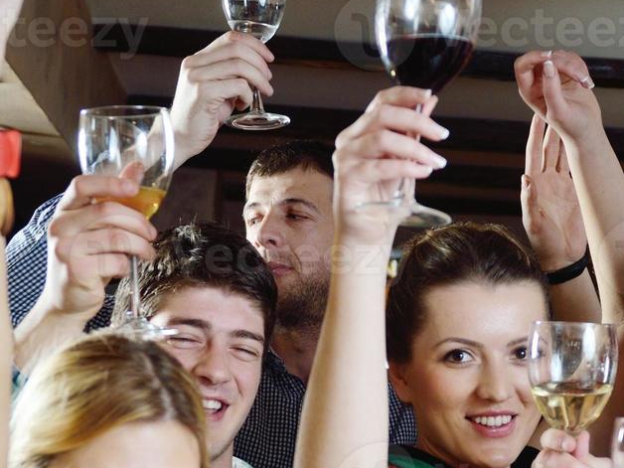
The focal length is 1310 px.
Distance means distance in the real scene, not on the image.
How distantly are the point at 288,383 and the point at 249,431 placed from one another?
0.48ft

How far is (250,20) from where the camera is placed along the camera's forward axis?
210cm

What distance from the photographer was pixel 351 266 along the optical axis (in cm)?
117

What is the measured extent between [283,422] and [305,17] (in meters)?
2.71

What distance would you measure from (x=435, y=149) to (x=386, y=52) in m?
5.31

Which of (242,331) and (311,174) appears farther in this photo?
(311,174)

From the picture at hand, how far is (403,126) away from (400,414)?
1.30m

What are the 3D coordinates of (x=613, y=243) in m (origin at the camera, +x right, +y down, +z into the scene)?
(0.49, 0.02, 2.11)

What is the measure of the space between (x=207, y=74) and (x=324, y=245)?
2.96ft

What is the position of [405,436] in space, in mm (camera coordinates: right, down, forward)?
(167, 362, 2322)

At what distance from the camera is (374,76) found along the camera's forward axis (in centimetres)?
553

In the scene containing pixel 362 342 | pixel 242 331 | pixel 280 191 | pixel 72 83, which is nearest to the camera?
pixel 362 342

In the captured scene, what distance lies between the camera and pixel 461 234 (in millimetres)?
1763

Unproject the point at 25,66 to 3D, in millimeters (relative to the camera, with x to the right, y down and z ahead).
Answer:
(-877, -515, 4175)

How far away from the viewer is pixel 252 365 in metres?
1.67

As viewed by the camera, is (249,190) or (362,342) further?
(249,190)

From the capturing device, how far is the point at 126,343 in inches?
47.2

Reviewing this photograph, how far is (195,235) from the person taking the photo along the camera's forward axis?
1.75m

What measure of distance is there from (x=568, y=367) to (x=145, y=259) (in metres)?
0.46

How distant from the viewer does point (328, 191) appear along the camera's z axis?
2.71 meters

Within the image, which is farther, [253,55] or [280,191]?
[280,191]

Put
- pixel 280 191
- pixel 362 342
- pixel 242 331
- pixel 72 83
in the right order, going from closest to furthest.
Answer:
pixel 362 342
pixel 242 331
pixel 280 191
pixel 72 83

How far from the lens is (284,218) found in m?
2.66
